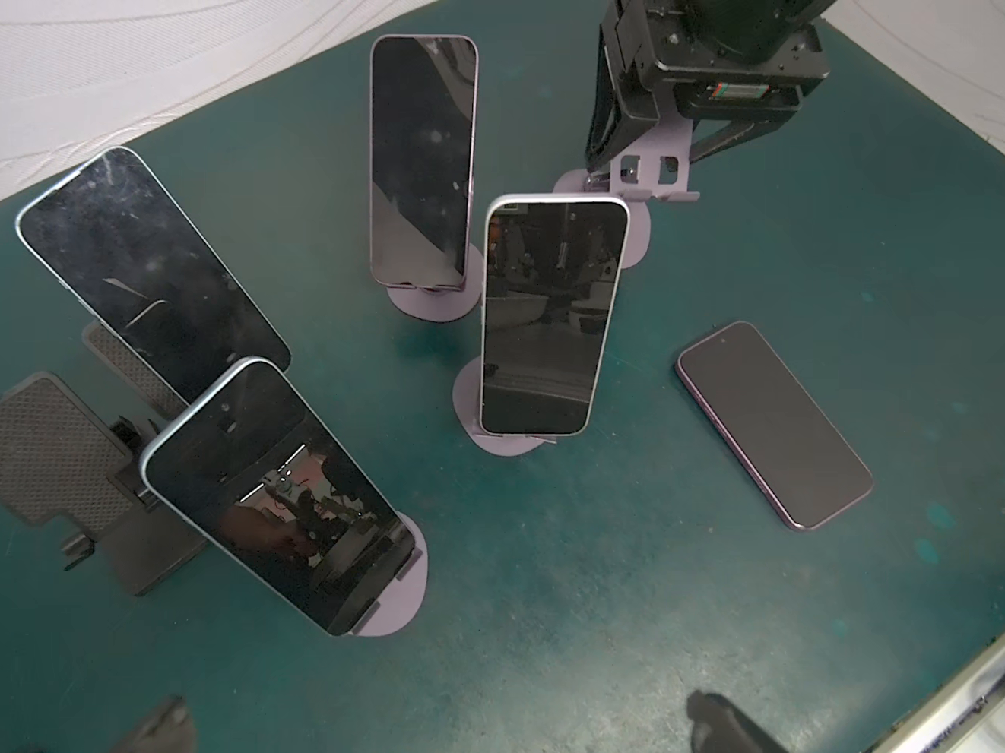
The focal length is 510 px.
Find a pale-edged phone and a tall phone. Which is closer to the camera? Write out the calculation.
Pale-edged phone: at (248, 466), depth ≈ 23.1 cm
Tall phone: at (106, 229), depth ≈ 26.9 cm
Compare the depths: 23.1 < 26.9
Answer: pale-edged phone
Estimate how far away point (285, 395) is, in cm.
23.4
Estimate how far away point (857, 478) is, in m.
0.363
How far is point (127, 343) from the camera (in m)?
0.288
